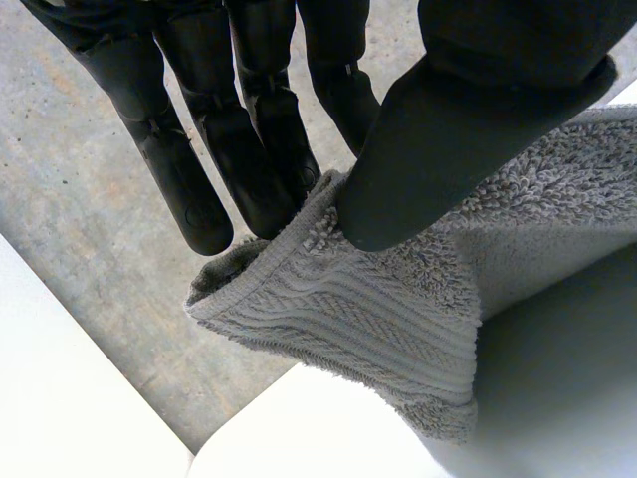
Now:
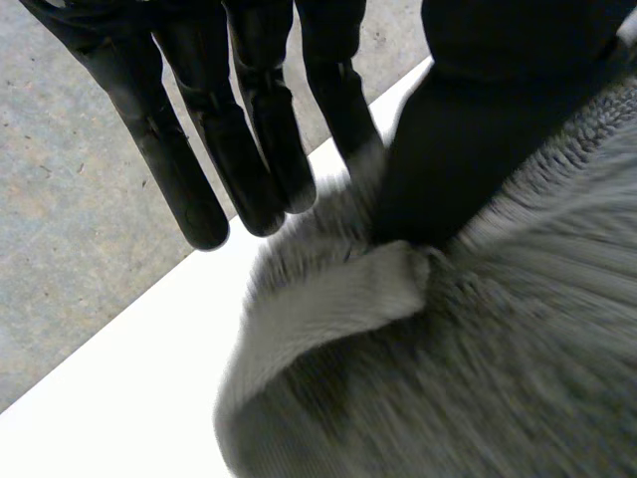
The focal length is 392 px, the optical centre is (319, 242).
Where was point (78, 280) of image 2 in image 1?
[265, 356]
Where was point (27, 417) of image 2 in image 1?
[236, 447]
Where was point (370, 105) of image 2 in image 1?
hidden
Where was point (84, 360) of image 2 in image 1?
[268, 414]
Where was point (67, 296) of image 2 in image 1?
[258, 366]
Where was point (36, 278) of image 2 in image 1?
[242, 354]
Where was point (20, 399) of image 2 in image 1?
[230, 433]
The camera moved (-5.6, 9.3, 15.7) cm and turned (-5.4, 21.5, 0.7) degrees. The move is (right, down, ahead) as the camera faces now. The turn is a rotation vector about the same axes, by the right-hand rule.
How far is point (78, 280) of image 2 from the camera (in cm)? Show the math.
Match in image 1: (265, 356)
Lens distortion: small
Without the rotation = (265, 356) rotated by (5.4, -21.5, -0.7) degrees = (104, 331)
Disparity in y = 331 - 280 = 51 px
Pixels from centre = 331 - 242 = 89 px
Depth = (focal length × move down - pixels from centre × move ahead) / disparity = (392 × 9.3 - 89 × 15.7) / 51 = (3645.6 - 1397.3) / 51 = 2248.3 / 51 = 44.1 cm
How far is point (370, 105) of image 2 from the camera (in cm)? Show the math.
Match in image 1: hidden, so can't triangulate
Estimated depth ≈ 60.0 cm
